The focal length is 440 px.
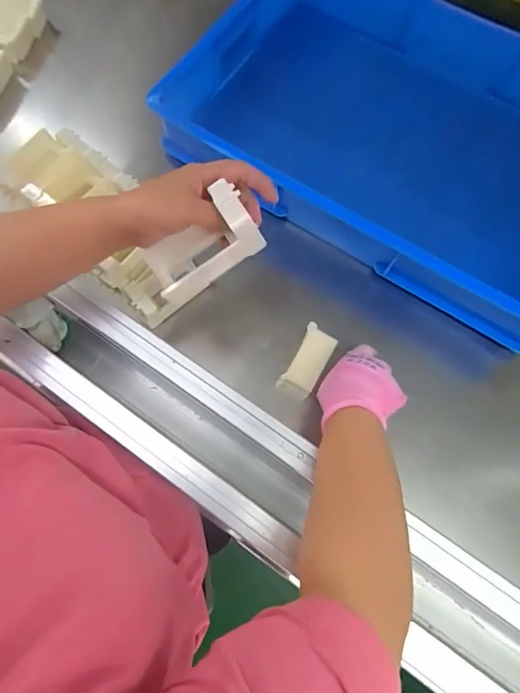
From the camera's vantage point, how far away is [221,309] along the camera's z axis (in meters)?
0.64

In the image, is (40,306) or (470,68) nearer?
(40,306)

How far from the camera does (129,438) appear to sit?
403mm

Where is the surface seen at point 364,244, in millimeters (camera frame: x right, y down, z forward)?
(140, -142, 594)

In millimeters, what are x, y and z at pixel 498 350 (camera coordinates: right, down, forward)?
(321, 1, 610)

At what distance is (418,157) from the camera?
30.83 inches

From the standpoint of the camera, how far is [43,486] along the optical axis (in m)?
0.25

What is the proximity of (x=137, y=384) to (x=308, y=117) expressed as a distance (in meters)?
0.56

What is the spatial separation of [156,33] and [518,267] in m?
0.80

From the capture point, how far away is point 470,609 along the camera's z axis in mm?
496

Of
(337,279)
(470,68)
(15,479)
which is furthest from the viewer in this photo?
(470,68)

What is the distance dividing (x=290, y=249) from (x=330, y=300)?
0.305 ft

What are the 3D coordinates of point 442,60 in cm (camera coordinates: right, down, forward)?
(29.9, -47.8, 72.3)

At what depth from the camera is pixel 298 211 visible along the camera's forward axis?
1.894 ft

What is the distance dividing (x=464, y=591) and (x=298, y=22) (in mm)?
850

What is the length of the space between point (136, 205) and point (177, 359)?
151mm

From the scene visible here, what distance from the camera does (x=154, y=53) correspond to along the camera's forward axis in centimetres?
85.2

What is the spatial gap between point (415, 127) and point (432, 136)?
0.03 metres

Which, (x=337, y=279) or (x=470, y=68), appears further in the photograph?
(x=470, y=68)

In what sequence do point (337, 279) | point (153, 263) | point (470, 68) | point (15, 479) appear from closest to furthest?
point (15, 479), point (153, 263), point (337, 279), point (470, 68)

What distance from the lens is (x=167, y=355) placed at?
42.8cm

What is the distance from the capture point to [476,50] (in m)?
0.69

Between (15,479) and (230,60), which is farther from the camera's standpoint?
(230,60)
